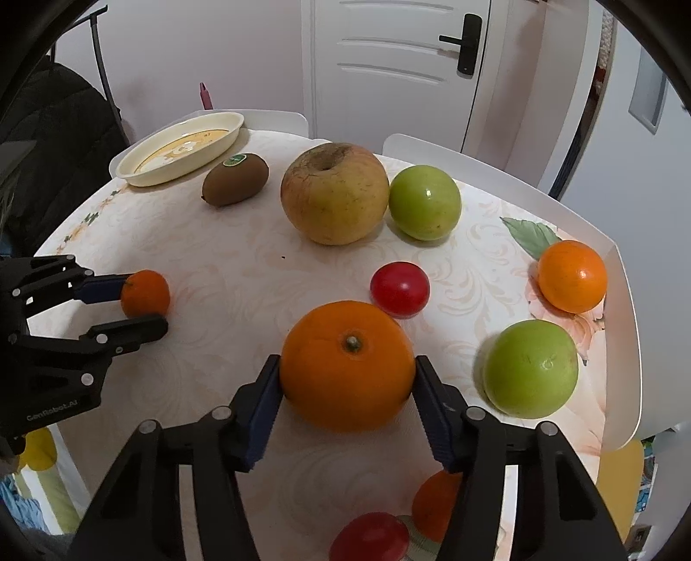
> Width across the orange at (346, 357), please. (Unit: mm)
approximately 53 millimeters
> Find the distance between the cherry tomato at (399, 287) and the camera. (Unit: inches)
approximately 5.2 inches
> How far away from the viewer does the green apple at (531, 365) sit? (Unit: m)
approximately 0.091 meters
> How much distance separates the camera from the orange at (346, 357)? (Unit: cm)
approximately 9.2 centimeters
